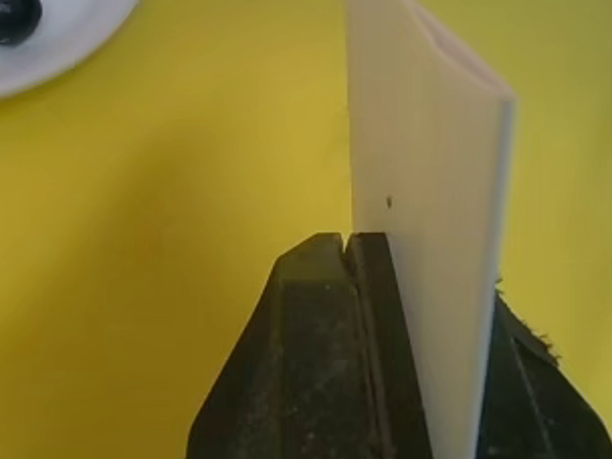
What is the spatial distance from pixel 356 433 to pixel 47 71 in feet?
0.321

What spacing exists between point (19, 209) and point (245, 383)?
0.260ft

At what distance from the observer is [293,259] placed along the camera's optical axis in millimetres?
85

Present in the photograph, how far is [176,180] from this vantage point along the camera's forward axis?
5.91 inches

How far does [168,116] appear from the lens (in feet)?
0.517

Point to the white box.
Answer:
[435,239]

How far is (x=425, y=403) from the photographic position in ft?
0.216

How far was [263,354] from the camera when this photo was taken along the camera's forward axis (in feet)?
0.232

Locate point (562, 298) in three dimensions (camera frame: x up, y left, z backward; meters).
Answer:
(-0.016, -0.061, -0.191)

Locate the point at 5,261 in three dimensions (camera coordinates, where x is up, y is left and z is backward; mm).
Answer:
(-5, 48, -128)

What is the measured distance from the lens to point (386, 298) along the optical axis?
2.97 inches

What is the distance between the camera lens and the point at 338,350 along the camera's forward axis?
70mm

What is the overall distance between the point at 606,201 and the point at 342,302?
0.164 m

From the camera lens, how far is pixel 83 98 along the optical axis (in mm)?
150
